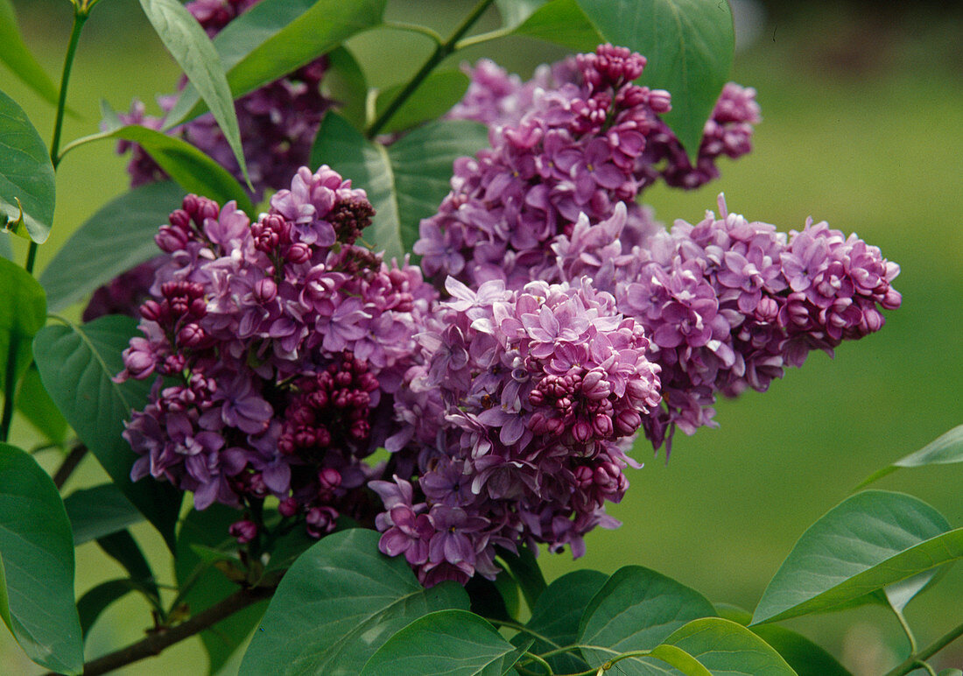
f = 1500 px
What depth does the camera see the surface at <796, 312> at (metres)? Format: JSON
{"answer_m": 0.457}
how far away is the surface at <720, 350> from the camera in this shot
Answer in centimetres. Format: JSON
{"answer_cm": 45.8}
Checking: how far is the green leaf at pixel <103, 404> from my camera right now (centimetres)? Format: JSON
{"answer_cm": 49.0}
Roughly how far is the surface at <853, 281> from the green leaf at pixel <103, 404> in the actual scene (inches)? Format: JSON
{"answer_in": 9.6}
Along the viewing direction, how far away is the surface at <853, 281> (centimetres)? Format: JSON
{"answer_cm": 46.2}
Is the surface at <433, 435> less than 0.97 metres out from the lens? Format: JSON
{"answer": true}
